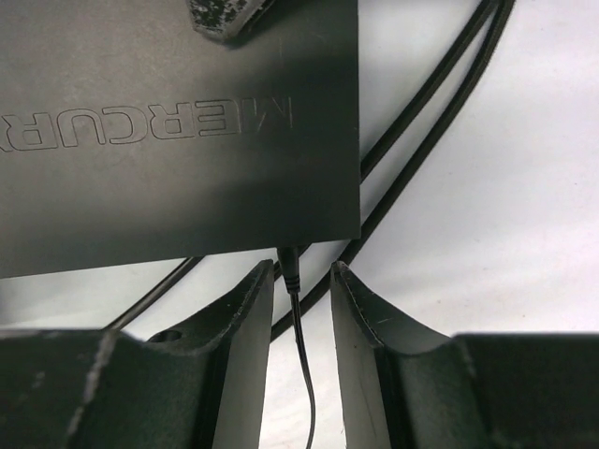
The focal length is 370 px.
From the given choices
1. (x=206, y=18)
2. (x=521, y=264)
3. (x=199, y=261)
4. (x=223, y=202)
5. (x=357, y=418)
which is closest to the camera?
(x=357, y=418)

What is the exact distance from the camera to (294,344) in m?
0.198

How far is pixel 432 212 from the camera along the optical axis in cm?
18.9

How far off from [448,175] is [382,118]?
4.7 centimetres

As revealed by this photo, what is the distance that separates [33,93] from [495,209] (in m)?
0.209

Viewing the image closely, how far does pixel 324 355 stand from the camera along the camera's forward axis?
20.3 cm

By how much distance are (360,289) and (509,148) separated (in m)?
0.131

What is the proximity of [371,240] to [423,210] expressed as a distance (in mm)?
31

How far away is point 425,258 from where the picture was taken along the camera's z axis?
19.6 cm

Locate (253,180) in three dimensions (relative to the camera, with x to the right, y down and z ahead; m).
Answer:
(-0.019, -0.018, 0.140)

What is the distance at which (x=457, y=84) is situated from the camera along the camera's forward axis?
0.559 feet

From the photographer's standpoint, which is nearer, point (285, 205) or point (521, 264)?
point (285, 205)

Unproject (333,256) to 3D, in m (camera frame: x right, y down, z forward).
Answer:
(0.015, 0.015, 0.185)

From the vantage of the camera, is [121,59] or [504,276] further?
[504,276]

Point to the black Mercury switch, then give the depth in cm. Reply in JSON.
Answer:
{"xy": [179, 122], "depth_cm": 12.8}

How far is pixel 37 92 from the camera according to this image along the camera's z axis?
0.118 meters

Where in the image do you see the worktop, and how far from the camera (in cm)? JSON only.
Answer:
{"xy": [487, 186], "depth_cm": 19.0}

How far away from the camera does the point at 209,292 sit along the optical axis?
0.585 ft

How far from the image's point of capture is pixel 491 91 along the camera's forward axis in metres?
0.176
